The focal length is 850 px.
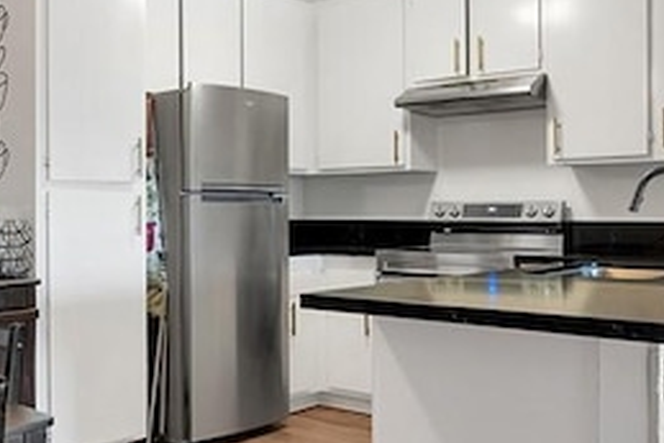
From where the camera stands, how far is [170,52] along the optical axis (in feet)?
14.2

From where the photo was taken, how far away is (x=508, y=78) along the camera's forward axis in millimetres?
4547

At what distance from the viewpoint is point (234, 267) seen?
418cm

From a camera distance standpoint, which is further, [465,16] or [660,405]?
[465,16]

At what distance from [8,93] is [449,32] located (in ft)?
7.99

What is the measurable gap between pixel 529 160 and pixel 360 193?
110 cm

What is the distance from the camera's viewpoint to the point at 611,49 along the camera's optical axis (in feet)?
14.3

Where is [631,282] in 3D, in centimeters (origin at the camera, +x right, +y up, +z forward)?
(88, -19, 277)

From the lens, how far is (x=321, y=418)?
474cm

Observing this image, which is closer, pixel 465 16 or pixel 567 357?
pixel 567 357

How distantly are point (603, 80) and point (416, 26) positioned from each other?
3.45 feet

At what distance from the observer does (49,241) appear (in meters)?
3.44

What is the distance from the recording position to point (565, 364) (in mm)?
2096

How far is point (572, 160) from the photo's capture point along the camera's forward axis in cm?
452

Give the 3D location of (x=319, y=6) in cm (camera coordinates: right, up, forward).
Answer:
(-10, 132, 528)

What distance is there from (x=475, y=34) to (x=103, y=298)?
2.44m

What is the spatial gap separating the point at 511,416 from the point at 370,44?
10.7ft

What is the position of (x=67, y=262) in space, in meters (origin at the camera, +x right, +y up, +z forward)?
(-1.14, -0.18, 3.52)

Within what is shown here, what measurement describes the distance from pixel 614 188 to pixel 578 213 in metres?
0.22

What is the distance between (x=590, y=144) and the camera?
175 inches
